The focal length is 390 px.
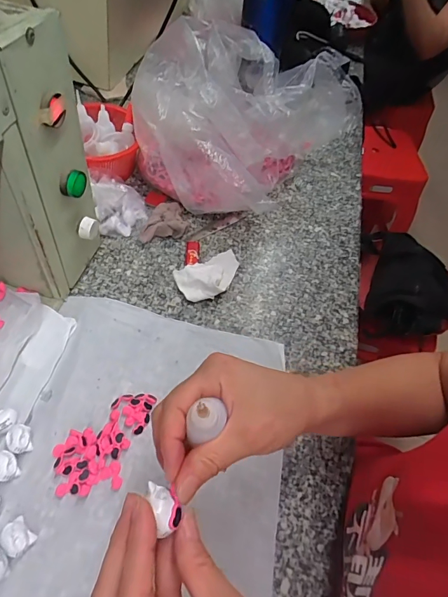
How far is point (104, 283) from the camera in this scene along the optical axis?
497 millimetres

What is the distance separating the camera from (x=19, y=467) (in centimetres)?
36.4

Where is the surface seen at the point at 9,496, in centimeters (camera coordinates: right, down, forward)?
(-19.1, 17.5, 35.1)

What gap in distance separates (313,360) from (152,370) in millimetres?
189

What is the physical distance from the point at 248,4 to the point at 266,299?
0.48m

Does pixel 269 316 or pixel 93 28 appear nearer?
pixel 269 316

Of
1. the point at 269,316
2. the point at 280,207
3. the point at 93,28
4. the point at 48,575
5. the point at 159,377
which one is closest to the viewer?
the point at 48,575

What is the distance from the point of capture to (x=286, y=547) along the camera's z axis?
36.3 cm

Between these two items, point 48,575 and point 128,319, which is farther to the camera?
point 128,319

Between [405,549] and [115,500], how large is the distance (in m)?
0.24

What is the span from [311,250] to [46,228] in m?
0.36

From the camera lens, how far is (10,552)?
1.043ft

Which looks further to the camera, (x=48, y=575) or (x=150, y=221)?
(x=150, y=221)

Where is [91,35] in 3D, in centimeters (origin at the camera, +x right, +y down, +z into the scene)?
(-25.7, -51.0, 72.2)

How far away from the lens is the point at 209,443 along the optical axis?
24.1 centimetres

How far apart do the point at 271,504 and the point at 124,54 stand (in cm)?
92.1

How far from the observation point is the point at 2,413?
14.82 inches

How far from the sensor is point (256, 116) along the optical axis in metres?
0.52

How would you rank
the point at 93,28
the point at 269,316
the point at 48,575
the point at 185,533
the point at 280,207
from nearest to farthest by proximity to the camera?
the point at 185,533 → the point at 48,575 → the point at 269,316 → the point at 280,207 → the point at 93,28

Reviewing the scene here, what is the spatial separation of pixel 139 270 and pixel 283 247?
211mm

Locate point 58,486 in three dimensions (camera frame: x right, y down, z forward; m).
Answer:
(-0.150, 0.170, 0.361)

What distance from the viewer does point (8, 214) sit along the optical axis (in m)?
0.35

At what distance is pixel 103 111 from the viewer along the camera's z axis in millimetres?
576
